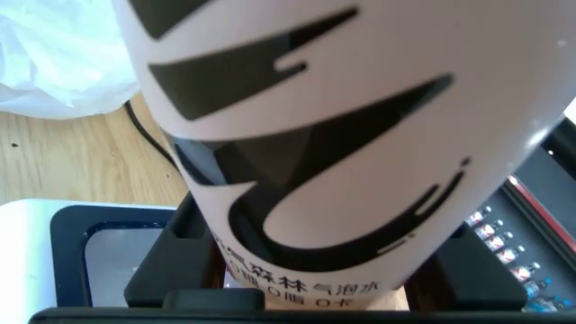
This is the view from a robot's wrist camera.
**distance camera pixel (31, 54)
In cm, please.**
Roughly 16.1cm

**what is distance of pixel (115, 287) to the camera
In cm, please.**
Roughly 11.1cm

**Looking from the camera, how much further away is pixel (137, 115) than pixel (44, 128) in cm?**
Roughly 10.8cm

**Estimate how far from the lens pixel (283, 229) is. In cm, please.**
Roughly 5.7cm

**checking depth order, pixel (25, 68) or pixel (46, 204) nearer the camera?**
Pixel (46, 204)

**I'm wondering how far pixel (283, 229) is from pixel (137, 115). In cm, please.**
Roughly 29.8cm

